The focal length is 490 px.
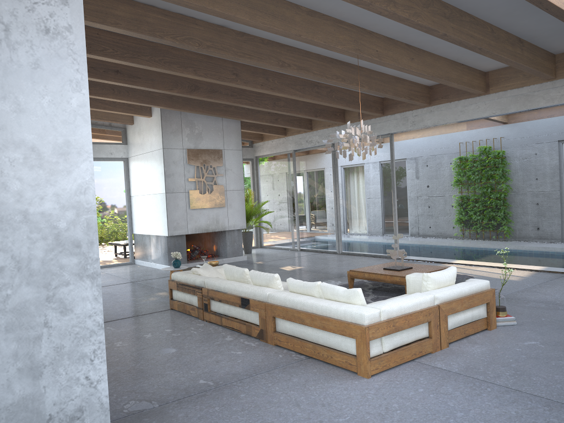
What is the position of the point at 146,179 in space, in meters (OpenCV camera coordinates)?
(-3.16, -0.74, 11.41)

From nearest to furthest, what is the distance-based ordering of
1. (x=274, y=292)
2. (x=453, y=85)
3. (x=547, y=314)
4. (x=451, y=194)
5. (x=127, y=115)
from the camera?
(x=274, y=292) < (x=547, y=314) < (x=453, y=85) < (x=127, y=115) < (x=451, y=194)

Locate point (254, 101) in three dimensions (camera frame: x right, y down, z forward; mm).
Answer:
(-553, -2242, 9915)

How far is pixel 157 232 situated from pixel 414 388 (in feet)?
27.5

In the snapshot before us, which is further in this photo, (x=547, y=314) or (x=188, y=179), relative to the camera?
(x=188, y=179)

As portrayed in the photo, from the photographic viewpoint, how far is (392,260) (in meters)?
10.5

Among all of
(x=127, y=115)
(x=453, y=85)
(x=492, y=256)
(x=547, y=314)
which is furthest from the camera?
(x=127, y=115)

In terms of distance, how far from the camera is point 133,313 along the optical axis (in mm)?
6757

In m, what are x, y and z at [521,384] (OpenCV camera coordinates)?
(1.79, 1.29, 3.65)

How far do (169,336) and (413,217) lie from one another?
1129 centimetres

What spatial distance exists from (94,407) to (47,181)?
826 mm

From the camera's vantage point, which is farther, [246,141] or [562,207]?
[246,141]

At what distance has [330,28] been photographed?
6.38 metres

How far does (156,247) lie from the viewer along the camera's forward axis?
11.3 meters

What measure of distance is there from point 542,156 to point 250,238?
25.2 feet

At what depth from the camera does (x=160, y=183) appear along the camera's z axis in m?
10.8

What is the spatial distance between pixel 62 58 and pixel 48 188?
46cm

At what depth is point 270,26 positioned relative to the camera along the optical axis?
580 centimetres

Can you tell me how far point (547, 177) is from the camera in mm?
12062

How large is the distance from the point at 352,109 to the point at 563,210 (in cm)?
604

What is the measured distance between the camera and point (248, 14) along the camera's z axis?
5.60 meters

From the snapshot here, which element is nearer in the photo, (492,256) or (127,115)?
(492,256)

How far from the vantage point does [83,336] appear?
5.72ft
